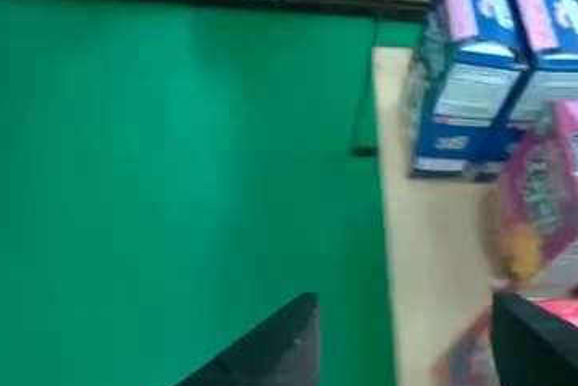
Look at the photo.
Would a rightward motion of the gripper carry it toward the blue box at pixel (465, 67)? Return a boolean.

true

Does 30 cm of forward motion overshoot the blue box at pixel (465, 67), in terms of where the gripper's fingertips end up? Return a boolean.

true

